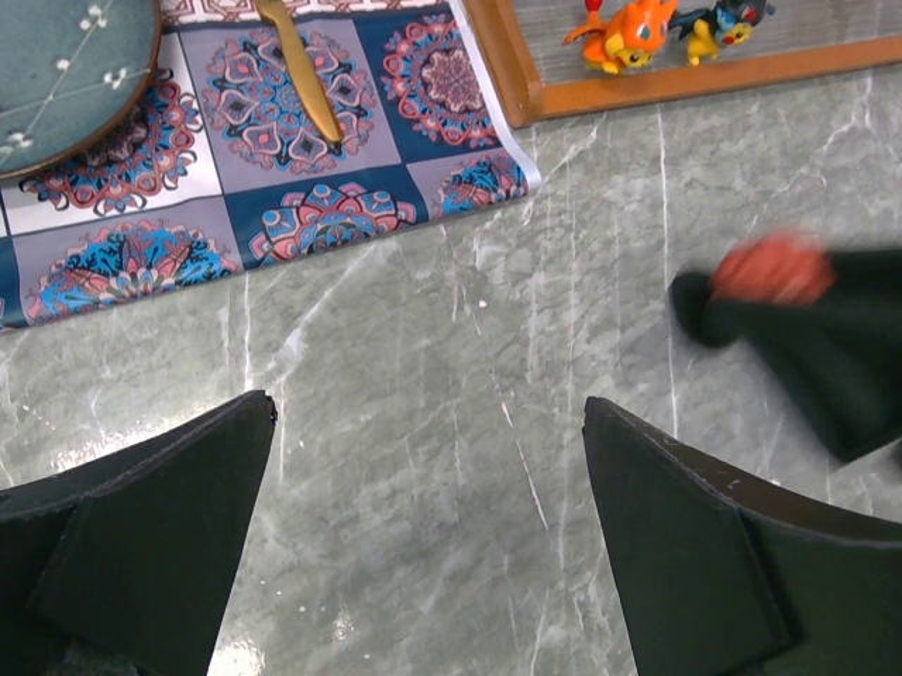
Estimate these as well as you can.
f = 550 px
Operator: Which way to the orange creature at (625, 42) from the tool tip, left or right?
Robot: right
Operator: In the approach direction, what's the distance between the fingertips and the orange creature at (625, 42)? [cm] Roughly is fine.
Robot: 29cm
